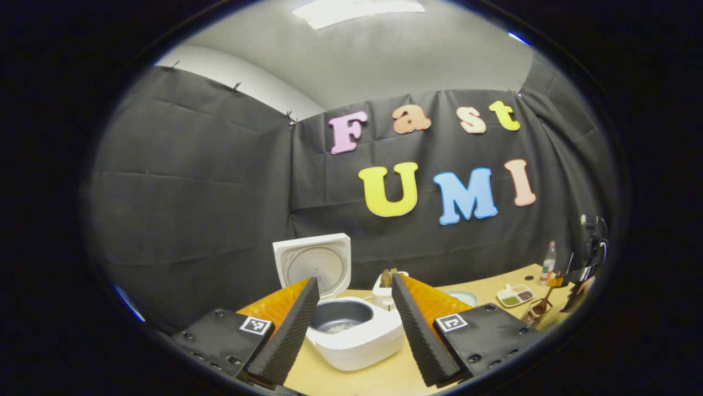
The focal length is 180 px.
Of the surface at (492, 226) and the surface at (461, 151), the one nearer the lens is the surface at (492, 226).
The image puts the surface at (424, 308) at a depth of 8.3 cm.
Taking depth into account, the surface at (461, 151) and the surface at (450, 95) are 53.6 cm apart.
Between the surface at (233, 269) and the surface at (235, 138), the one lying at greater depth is the surface at (235, 138).
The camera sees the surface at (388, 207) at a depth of 101.2 cm.
